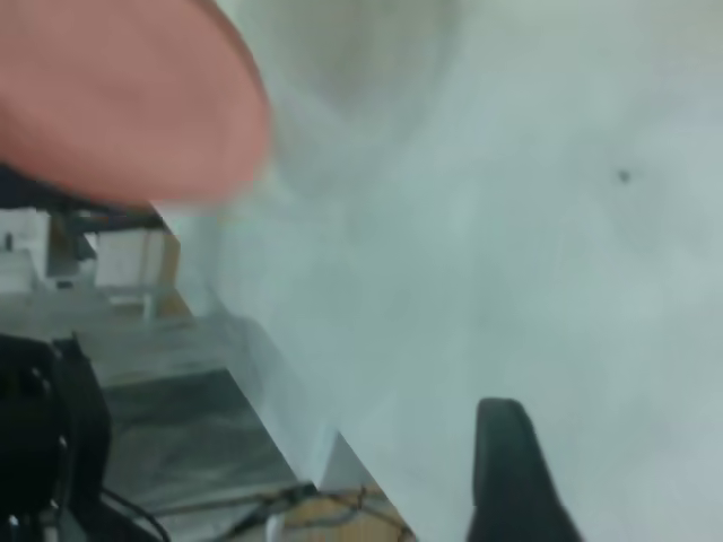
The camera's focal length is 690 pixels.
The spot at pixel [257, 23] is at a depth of 0.516 metres.
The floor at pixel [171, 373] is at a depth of 1.053 metres.
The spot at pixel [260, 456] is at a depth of 1.138 metres.
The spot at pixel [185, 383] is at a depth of 1.113 metres.
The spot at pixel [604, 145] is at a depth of 0.279 metres.
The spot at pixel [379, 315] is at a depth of 0.410 metres.
